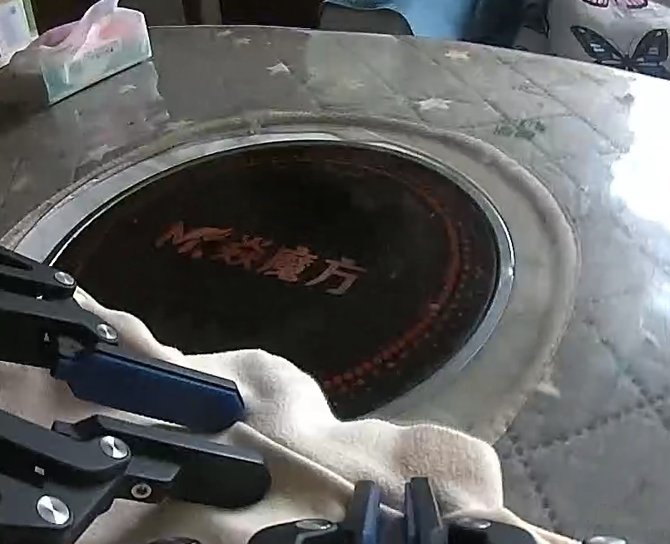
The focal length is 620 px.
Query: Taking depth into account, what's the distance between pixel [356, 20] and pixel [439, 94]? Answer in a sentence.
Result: The distance of pixel [356, 20] from pixel [439, 94] is about 88.8 centimeters.
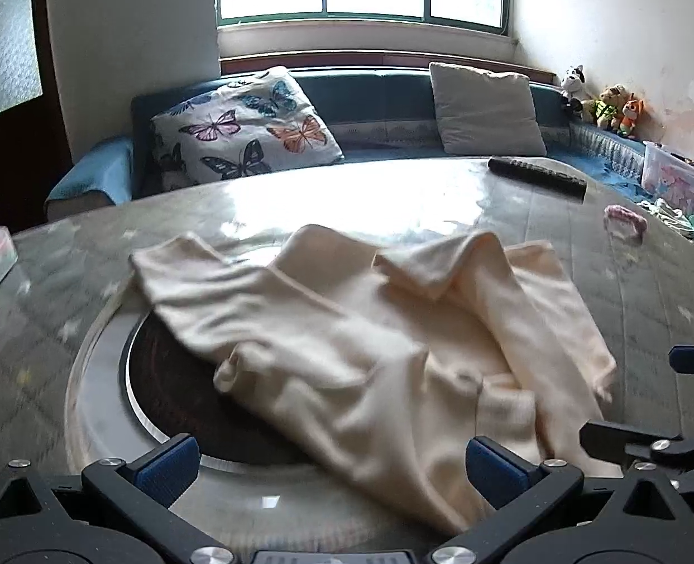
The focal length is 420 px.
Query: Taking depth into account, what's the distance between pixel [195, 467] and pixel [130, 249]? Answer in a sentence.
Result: The distance of pixel [195, 467] from pixel [130, 249] is about 35.0 centimeters.
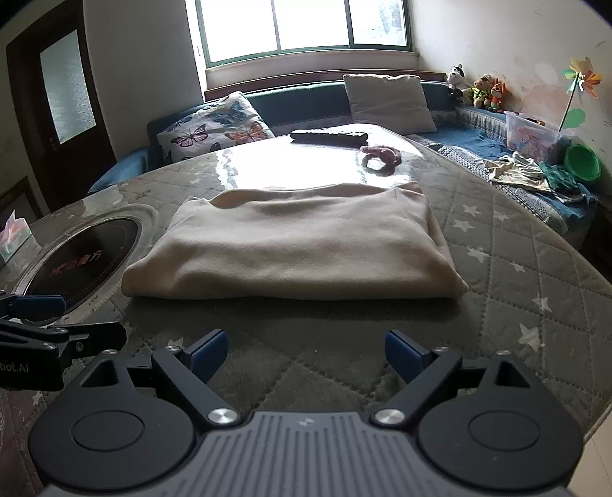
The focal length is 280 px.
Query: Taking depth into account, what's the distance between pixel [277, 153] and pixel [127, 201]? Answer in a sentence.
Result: The distance of pixel [277, 153] from pixel [127, 201] is about 29.7 centimeters.
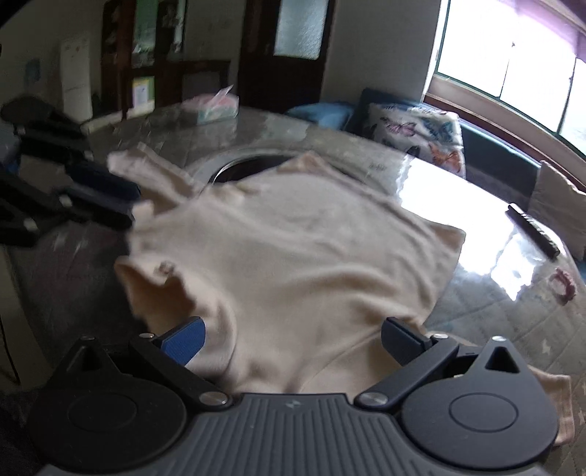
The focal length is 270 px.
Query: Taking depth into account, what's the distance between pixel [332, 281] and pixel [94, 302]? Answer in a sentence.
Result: The distance of pixel [332, 281] from pixel [94, 302] is about 20.8 centimeters.
